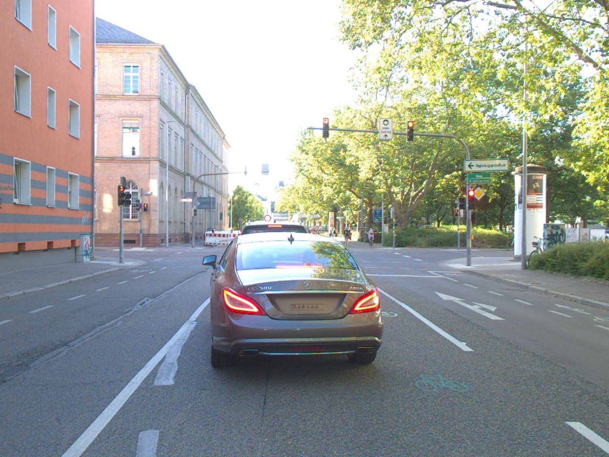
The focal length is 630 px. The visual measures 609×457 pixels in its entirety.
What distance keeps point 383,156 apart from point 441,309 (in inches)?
1715

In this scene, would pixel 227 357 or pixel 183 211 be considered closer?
pixel 227 357

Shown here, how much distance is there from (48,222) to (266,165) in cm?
2713

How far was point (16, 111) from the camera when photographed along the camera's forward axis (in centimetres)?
1969

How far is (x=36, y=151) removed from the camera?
21.2 metres

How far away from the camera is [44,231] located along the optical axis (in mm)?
21946

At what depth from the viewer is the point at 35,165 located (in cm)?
2127

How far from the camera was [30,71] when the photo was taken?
20.7 meters

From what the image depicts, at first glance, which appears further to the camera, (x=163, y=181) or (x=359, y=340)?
(x=163, y=181)

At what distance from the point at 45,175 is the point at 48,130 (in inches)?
61.0

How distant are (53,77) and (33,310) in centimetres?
1337

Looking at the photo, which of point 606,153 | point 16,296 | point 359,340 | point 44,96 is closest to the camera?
point 359,340

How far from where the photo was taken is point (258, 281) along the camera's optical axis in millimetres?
6177

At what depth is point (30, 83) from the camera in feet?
68.2

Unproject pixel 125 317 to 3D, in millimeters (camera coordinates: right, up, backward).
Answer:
(-3131, -1484, -11037)

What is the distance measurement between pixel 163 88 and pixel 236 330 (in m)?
43.5

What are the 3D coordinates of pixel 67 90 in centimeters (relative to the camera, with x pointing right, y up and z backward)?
(-915, 508, -2420)

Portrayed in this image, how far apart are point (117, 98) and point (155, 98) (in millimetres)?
2670

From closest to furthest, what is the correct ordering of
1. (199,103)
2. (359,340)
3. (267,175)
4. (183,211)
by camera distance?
1. (359,340)
2. (267,175)
3. (183,211)
4. (199,103)

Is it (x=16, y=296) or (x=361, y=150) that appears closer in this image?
(x=16, y=296)

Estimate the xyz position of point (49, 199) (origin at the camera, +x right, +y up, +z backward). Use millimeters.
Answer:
(-9349, 1001, -22960)

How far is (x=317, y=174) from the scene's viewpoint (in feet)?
243

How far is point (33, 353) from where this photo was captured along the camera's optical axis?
310 inches
